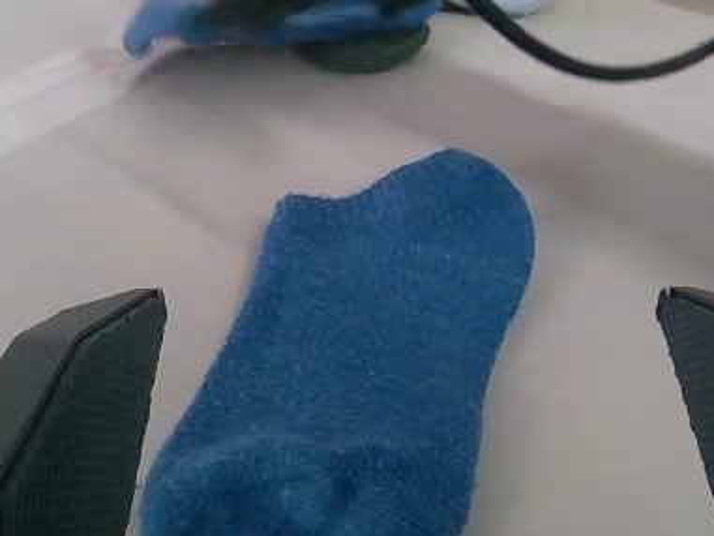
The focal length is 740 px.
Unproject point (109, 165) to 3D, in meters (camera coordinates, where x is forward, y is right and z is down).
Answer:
(0.297, -0.100, -0.041)

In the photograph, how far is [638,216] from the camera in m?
0.277

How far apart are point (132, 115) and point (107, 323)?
26.2cm

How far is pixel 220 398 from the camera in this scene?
0.628 feet

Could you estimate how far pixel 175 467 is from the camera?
170mm

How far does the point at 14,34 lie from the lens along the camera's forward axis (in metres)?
0.389

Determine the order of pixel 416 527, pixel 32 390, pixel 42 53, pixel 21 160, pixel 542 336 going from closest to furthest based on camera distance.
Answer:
pixel 32 390, pixel 416 527, pixel 542 336, pixel 21 160, pixel 42 53

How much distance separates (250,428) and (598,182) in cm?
17.9

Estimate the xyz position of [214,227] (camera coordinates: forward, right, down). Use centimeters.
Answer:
(26.9, -5.1, -1.5)

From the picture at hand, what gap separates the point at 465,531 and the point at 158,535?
7.3 centimetres

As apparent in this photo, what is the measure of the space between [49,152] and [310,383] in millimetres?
176

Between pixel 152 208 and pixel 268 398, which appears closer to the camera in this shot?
pixel 268 398

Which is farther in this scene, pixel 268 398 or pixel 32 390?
pixel 268 398

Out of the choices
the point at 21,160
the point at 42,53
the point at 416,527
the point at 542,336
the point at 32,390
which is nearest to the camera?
the point at 32,390

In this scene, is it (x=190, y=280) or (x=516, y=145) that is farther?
(x=516, y=145)

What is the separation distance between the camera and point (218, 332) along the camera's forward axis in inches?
9.14

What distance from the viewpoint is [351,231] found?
250mm

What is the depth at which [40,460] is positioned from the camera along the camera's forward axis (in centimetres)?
6.4

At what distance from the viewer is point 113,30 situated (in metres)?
0.392

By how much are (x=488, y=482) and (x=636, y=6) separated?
1.082 feet

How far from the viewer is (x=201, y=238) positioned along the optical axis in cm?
26.4

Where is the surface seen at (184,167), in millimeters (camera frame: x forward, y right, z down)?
(297, -69, -40)
